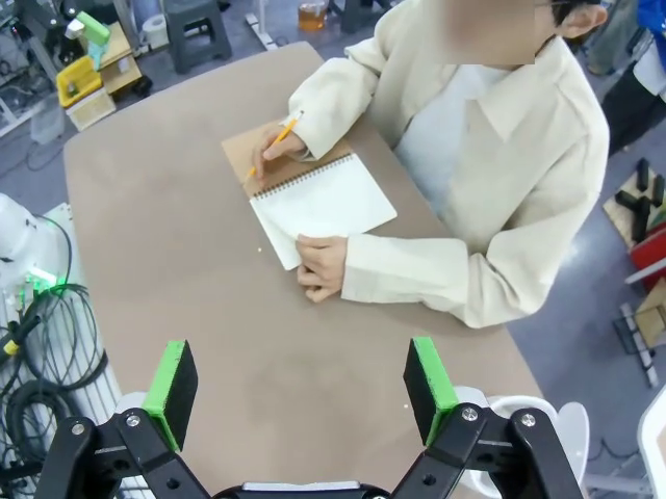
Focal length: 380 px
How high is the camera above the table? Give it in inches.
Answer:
It's 21.9 inches up.
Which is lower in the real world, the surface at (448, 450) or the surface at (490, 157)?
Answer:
The surface at (490, 157) is lower.
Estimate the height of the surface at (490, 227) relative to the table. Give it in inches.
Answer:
Its height is 2.8 inches.
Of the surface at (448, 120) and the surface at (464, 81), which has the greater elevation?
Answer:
The surface at (464, 81) is higher.
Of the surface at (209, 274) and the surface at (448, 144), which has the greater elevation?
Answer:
It's the surface at (448, 144).
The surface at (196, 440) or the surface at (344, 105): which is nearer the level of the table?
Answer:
The surface at (196, 440) is lower.
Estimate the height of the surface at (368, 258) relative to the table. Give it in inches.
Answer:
It's 2.4 inches up.
